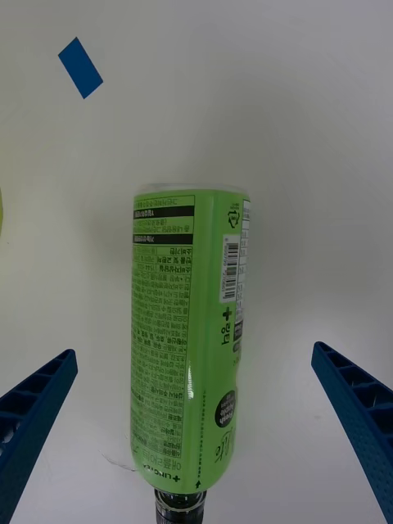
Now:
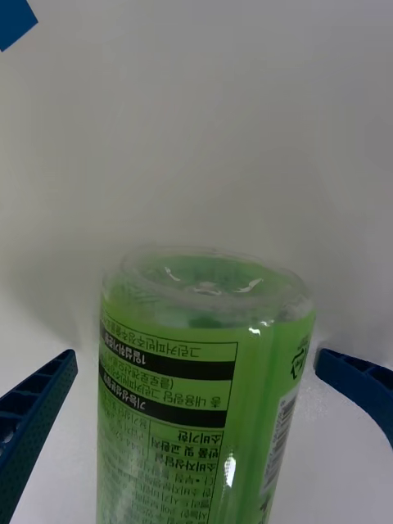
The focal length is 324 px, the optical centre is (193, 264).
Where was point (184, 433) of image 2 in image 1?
[173, 249]
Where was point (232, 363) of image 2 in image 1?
[193, 206]
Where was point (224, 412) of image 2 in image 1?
[191, 234]
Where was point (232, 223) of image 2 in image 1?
[212, 177]
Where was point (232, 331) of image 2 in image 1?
[192, 190]
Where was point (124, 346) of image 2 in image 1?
[144, 211]
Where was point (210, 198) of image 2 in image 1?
[198, 164]
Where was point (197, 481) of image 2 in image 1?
[181, 279]
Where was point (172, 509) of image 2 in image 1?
[169, 301]
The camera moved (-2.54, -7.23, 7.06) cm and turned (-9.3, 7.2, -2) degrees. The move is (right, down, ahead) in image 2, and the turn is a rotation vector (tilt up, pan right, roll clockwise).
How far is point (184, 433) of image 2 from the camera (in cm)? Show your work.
In image 1: (173, 249)
Lens distortion: small
Without the rotation = (173, 249) rotated by (9.3, -7.2, 2) degrees = (132, 193)
Shift in y = 193 − 433 = -240 px
Pixels from centre = 193 − 264 = -71 px
Depth = (focal length × move down − pixels from centre × move ahead) ÷ shift = (324 × (-7.23) − (-71) × 7.06) ÷ (-240) = (-2342.52 − (-501.26)) ÷ (-240) = -1841.26 ÷ (-240) = 7.7 cm
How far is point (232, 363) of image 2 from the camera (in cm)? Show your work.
In image 1: (193, 206)
Lens distortion: small
Without the rotation = (193, 206) rotated by (9.3, -7.2, 2) degrees = (154, 148)
Shift in y = 148 − 363 = -215 px
Pixels from centre = 148 − 264 = -116 px
Depth = (focal length × move down − pixels from centre × move ahead) ÷ shift = (324 × (-7.23) − (-116) × 7.06) ÷ (-215) = (-2342.52 − (-818.96)) ÷ (-215) = -1523.56 ÷ (-215) = 7.1 cm
